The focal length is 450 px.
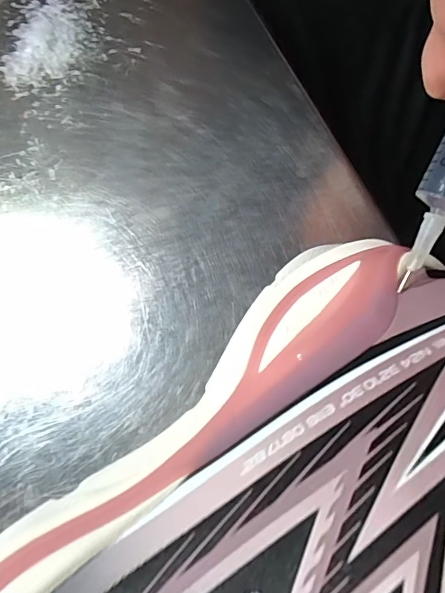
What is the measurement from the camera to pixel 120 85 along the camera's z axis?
0.808 ft

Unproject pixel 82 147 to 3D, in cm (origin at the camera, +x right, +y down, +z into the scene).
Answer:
(-7.8, -8.4, 23.8)

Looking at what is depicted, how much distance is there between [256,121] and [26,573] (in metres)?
0.219

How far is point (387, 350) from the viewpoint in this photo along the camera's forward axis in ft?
0.402

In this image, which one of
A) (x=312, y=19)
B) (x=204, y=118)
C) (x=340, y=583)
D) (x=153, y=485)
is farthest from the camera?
(x=312, y=19)

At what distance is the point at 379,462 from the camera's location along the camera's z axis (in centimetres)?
10.4

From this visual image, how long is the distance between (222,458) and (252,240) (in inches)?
5.20

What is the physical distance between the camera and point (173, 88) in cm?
24.5

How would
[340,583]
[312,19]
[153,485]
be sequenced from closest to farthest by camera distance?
[340,583]
[153,485]
[312,19]

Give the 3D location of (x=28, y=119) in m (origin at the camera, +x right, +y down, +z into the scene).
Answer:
(-0.112, -0.102, 0.241)

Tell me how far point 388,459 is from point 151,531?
5.4 cm

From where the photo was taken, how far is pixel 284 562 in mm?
97

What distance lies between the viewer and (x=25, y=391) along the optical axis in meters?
0.212

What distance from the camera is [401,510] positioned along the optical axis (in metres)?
0.097

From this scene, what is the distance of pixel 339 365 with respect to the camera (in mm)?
123

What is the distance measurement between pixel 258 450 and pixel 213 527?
0.063 ft

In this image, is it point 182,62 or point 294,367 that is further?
point 182,62

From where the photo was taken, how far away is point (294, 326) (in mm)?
138

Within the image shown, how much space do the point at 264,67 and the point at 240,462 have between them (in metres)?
0.220

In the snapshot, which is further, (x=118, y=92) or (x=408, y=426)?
(x=118, y=92)

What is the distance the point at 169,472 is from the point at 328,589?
4.3 centimetres

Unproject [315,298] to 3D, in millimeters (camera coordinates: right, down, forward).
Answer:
(29, 0, 145)
